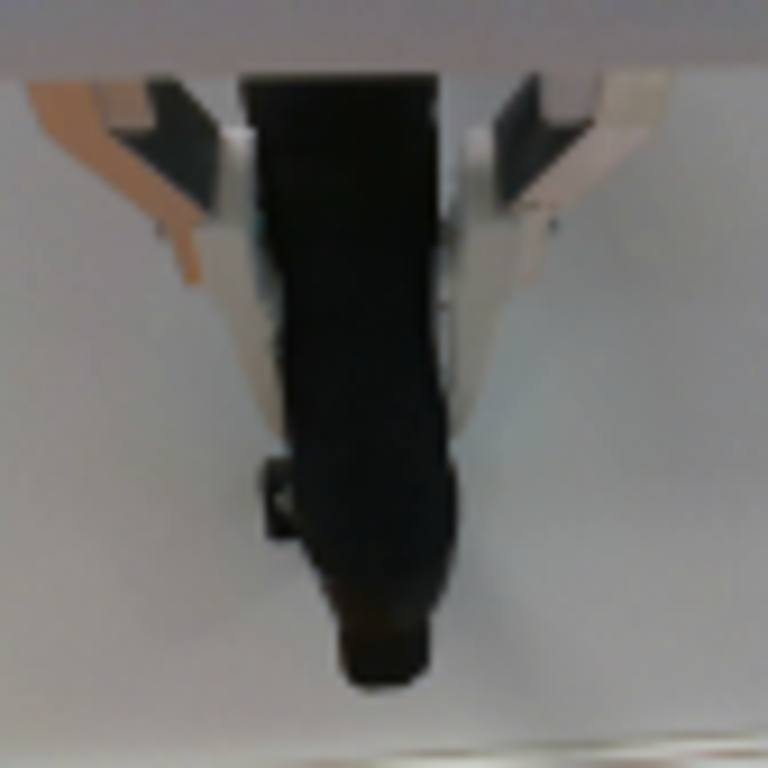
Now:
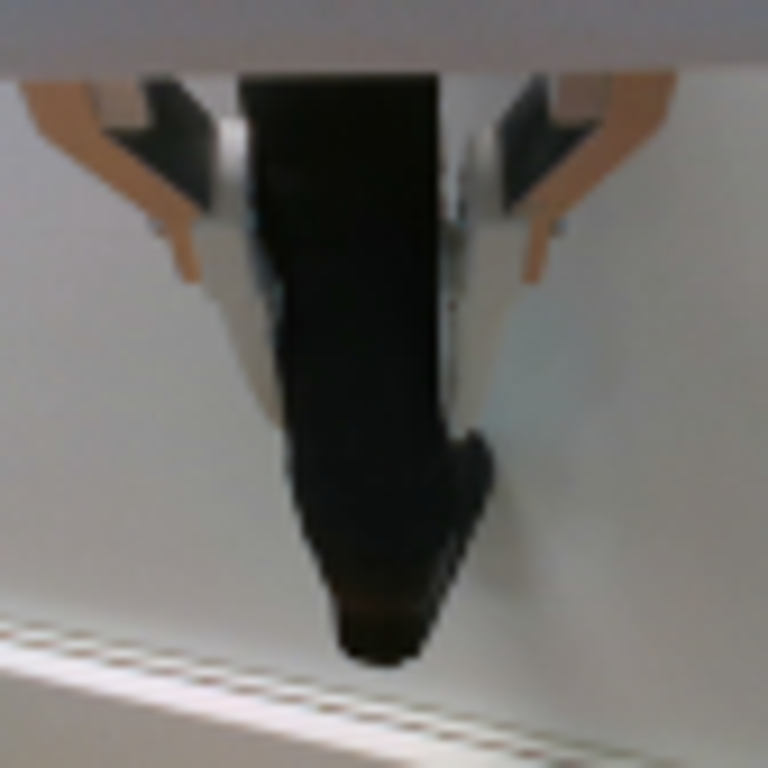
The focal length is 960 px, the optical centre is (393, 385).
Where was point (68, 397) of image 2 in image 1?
out of view
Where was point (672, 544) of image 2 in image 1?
out of view
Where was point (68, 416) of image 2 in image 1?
out of view
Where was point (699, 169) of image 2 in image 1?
out of view
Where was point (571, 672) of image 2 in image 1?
out of view
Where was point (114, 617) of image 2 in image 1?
out of view
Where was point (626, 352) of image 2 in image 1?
out of view
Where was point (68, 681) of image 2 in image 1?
out of view
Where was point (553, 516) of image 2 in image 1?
out of view
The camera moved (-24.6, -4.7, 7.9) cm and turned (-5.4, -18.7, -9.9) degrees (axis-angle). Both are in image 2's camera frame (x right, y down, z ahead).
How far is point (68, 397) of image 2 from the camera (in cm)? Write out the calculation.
Match in image 1: out of view, so can't triangulate
Depth ≈ 27.9 cm
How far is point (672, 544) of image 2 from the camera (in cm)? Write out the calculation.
Match in image 1: out of view, so can't triangulate
Depth ≈ 24.2 cm
